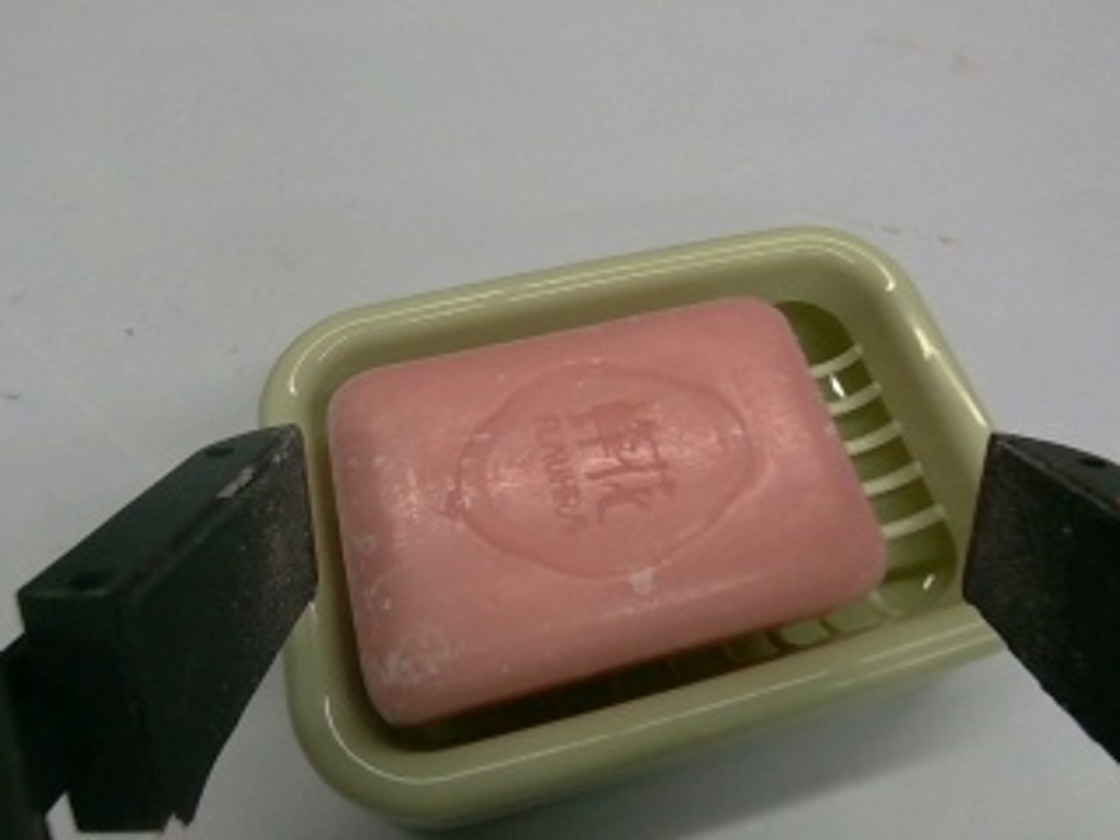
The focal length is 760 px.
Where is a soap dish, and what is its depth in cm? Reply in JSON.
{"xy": [456, 771], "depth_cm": 10.3}
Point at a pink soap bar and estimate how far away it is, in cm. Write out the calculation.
Position in the image: (607, 516)
Edges: (343, 561), (832, 426)
Size in pixels = √((832 - 343)² + (561 - 426)²) = 507 px
True size ≈ 7.5 cm
Distance from the camera = focal length × true size / size in pixels = 760 × 7.5 / 507 = 11.2 cm
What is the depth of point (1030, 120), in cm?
21.2
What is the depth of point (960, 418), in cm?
13.2
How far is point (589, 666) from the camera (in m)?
0.105
